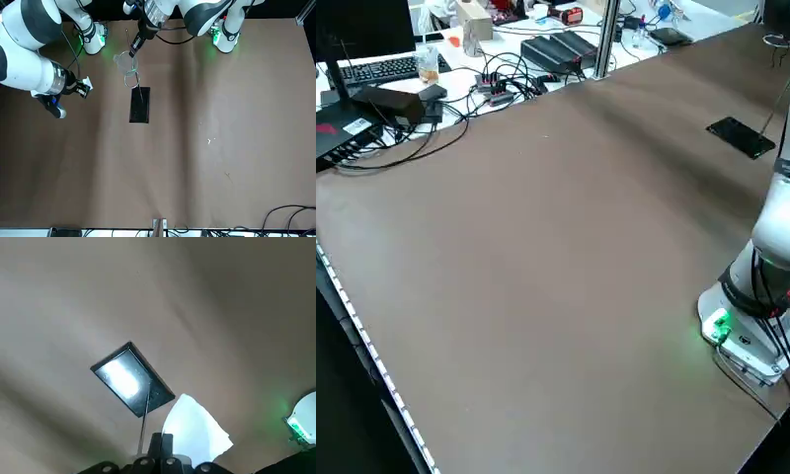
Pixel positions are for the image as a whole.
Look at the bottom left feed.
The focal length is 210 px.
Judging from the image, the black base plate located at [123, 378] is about 8.0 in long.
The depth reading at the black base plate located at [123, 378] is 22.2 in.
